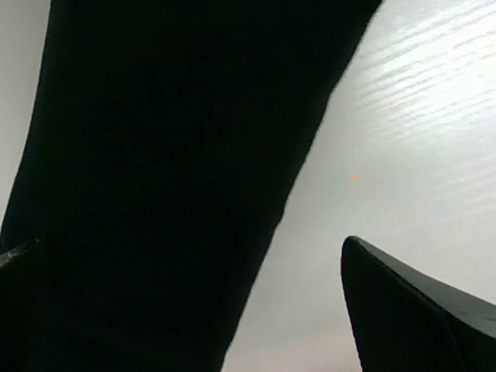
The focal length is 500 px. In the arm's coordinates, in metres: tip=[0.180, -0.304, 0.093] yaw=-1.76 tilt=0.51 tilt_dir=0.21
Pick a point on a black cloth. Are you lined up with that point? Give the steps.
Black cloth: pixel (211, 15)
Where the gripper would land: (217, 186)
Error right in the picture ≈ -0.004 m
Error up in the picture ≈ 0.062 m
Picture right, in the arm's axes = (cos(yaw), sin(yaw)) = (cos(-1.76), sin(-1.76)) = (-0.188, -0.982)
Picture up, in the arm's axes = (-sin(yaw), cos(yaw)) = (0.982, -0.188)
Move = error right × picture right + error up × picture up = -0.004 × (-0.188, -0.982) + 0.062 × (0.982, -0.188) = (0.062, -0.008) m
Target = tip + move = (0.180, -0.304) + (0.062, -0.008) = (0.242, -0.312) m
Distance to move = √(0.062² + (-0.008)²) = 0.063 m
Lined up (within 0.02 m)? 0.063 ≥ 0.02, so no
